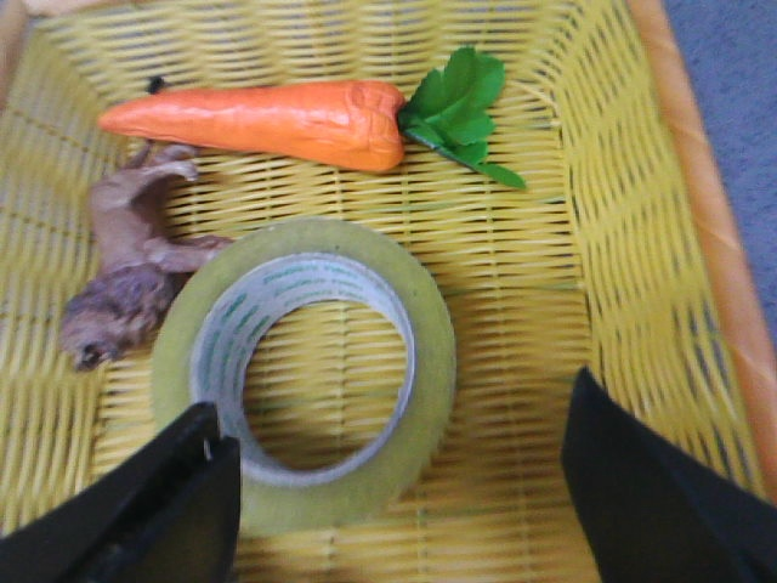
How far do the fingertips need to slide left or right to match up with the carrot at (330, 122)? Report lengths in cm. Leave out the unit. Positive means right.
-3

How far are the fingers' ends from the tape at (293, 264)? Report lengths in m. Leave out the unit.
0.13

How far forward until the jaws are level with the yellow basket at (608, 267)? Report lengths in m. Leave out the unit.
0.14

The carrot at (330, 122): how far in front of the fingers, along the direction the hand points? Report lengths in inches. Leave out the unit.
7

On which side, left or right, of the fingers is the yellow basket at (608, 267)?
right

